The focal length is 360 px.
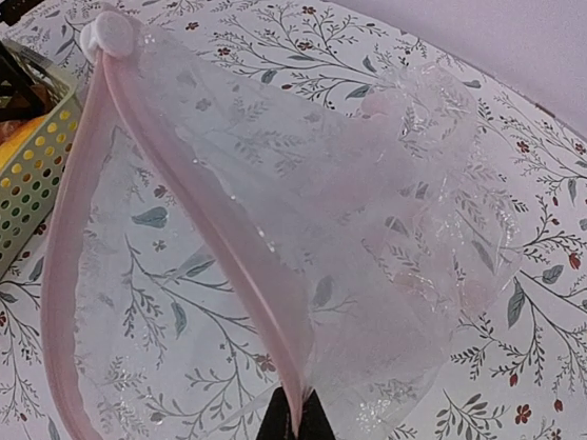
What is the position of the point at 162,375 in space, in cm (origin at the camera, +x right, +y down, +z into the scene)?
(-9.5, 11.4, 23.4)

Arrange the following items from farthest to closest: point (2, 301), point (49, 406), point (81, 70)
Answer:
point (81, 70)
point (2, 301)
point (49, 406)

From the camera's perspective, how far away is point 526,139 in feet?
1.045

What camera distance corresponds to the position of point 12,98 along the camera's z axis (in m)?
0.269

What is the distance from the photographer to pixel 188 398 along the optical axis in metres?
0.228

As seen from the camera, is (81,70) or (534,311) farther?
(81,70)

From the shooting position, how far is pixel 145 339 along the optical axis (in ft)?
0.804

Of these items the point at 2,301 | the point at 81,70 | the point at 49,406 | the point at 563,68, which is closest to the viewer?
the point at 49,406

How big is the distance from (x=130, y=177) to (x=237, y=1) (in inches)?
10.94

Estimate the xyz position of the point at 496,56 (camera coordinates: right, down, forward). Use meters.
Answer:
(0.241, -0.193, 0.347)

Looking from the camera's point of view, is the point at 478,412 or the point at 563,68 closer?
the point at 478,412

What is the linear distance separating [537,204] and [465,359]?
6.54 inches

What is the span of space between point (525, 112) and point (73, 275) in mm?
484

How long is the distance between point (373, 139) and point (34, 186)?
0.304m

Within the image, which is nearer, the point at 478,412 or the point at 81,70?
the point at 478,412

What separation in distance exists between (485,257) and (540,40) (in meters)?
0.254

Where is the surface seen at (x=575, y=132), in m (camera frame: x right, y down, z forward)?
(0.342, -0.105, 0.333)

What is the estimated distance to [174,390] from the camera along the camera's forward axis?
0.756 ft

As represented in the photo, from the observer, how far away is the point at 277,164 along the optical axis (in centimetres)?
31.2

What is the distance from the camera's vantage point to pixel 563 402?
0.216 meters

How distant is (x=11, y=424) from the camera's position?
8.14 inches

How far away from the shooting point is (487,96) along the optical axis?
0.341 m

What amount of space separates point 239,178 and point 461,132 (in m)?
0.218
